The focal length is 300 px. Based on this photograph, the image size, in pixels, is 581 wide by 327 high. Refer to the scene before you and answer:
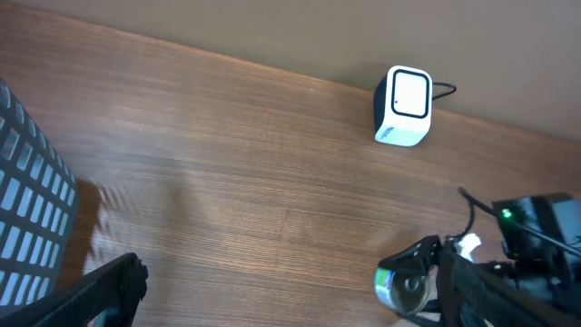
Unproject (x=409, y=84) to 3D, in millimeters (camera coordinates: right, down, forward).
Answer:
(209, -141, 518)

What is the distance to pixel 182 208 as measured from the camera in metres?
0.432

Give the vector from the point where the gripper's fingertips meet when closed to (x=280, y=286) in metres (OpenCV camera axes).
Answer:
(-0.015, 0.139, 0.319)

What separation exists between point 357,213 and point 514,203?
0.712ft

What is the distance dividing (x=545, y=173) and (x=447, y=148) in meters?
0.229

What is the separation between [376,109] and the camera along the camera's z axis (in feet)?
1.844

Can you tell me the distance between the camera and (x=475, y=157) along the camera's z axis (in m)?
0.587

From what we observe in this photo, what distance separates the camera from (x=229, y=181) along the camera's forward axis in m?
0.463

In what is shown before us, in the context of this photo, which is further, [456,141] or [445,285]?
[456,141]

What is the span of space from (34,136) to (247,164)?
0.883 ft

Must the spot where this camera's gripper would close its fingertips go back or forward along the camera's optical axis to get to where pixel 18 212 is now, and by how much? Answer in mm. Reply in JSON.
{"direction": "forward", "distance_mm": 161}

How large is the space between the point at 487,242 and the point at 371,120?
29.6 centimetres

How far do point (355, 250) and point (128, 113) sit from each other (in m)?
0.426

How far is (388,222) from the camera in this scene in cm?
48.9

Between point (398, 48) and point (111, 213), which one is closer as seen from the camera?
point (111, 213)

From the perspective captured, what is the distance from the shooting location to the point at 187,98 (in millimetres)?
511

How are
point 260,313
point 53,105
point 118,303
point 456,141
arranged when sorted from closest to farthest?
point 118,303 < point 260,313 < point 53,105 < point 456,141

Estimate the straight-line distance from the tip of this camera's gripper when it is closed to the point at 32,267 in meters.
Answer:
0.324

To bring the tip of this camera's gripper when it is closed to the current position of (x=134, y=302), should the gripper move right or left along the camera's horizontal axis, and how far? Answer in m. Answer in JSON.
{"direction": "left", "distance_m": 0.048}

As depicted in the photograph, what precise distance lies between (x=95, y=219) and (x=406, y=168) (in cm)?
50.5

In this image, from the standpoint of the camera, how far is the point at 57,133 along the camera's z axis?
44.1 centimetres

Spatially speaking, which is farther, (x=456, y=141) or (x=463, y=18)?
(x=456, y=141)

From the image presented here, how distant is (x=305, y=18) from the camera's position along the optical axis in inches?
19.47

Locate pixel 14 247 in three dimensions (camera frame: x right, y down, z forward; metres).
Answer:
(-0.242, 0.073, 0.254)

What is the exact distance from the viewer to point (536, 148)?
2.078ft

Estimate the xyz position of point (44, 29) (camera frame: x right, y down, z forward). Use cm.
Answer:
(-43.5, -23.7, 51.3)

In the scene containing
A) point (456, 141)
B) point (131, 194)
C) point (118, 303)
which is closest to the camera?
point (118, 303)
